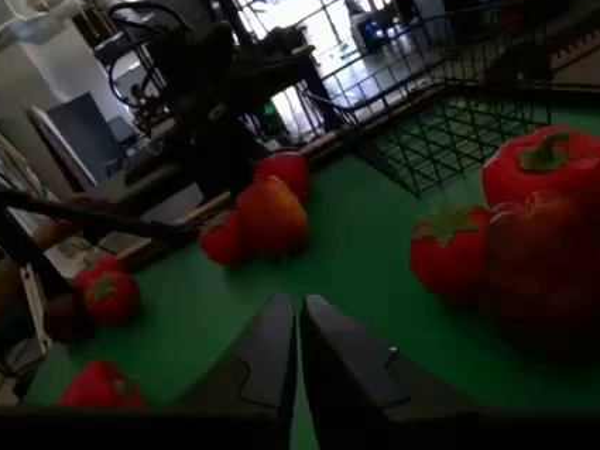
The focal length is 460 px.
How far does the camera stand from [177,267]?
67.5 centimetres

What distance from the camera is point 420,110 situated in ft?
2.489

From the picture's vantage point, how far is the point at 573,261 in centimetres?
23.7

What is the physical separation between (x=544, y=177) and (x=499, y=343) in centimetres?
10.6

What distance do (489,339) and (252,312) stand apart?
0.232 metres

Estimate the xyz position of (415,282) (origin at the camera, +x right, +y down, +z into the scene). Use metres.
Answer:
(0.092, 0.047, 0.381)

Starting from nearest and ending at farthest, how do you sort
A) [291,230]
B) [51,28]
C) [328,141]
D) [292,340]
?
[292,340]
[291,230]
[328,141]
[51,28]

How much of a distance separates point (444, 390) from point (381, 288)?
0.336 meters

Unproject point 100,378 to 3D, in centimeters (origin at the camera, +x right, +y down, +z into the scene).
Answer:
(-17.1, 13.3, 37.7)

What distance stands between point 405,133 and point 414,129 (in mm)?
55

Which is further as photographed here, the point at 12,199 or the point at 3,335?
the point at 3,335

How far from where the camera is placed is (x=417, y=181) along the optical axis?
539 mm

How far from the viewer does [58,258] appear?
0.745m

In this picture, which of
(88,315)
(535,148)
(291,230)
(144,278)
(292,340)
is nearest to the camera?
(292,340)

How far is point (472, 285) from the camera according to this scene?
0.306 meters

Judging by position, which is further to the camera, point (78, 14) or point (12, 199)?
point (78, 14)

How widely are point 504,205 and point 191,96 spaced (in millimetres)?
433

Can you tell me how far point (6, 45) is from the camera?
4840 mm

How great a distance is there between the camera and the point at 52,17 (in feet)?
16.157

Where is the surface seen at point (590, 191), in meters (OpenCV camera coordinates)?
(0.172, -0.020, 0.290)

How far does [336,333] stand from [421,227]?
255 mm

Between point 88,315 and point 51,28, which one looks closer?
point 88,315

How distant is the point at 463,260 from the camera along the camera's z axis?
0.985ft
